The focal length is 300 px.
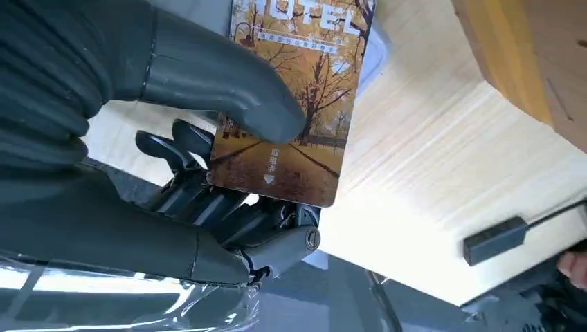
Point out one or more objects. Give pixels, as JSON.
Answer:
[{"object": "card", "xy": [320, 83]}]

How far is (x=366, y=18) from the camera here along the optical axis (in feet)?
0.399
